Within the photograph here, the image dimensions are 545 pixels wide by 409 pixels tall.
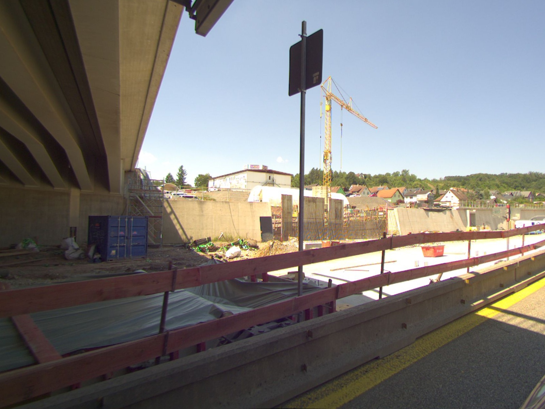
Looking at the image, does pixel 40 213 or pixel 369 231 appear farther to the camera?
pixel 369 231

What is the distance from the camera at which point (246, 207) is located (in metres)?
32.9

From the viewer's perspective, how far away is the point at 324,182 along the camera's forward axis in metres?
62.0

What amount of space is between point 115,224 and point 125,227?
0.64 meters

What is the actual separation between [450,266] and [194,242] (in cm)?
2077

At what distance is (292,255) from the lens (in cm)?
2149

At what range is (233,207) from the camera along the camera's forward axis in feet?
106

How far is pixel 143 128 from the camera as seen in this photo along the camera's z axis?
61.9ft

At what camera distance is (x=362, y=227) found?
47.7 meters

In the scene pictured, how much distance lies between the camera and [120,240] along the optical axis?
20.7m

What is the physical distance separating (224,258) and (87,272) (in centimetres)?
721

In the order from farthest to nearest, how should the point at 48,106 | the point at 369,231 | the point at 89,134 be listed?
1. the point at 369,231
2. the point at 89,134
3. the point at 48,106

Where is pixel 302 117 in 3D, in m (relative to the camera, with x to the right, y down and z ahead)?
(0.35, -0.95, 3.84)

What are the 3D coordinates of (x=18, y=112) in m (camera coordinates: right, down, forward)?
(-10.62, -3.73, 14.74)

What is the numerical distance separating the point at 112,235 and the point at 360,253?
15.5m

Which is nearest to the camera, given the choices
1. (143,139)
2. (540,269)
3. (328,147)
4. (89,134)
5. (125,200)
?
(540,269)

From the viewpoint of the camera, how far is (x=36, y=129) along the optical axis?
1788 cm

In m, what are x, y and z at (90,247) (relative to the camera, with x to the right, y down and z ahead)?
(-10.70, 2.45, 20.59)

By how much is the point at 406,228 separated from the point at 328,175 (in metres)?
18.4

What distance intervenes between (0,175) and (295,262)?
20.5 meters

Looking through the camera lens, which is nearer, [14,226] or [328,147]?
[14,226]

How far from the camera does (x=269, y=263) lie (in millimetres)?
19081

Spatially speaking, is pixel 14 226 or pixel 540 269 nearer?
pixel 540 269
